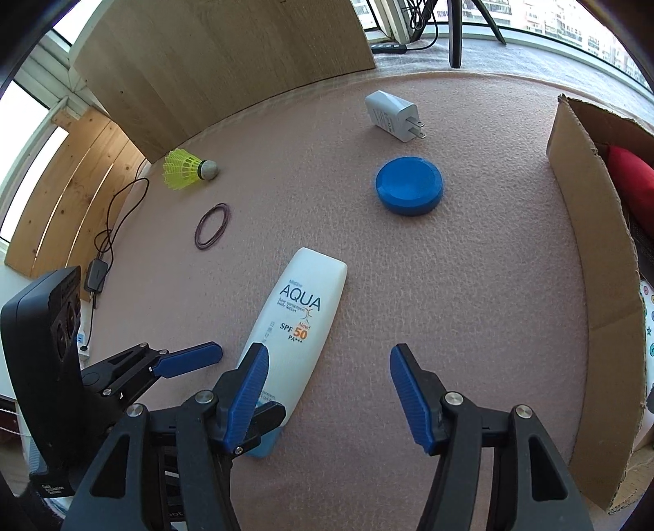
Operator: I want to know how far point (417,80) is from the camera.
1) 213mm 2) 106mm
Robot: 1)
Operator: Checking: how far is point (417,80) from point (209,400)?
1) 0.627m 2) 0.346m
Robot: 2)
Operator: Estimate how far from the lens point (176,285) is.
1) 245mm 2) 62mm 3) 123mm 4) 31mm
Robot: 1)
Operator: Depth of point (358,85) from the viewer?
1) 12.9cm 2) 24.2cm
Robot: 2)
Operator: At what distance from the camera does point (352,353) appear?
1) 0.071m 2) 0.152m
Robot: 2)
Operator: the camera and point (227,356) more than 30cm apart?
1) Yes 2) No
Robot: 2)
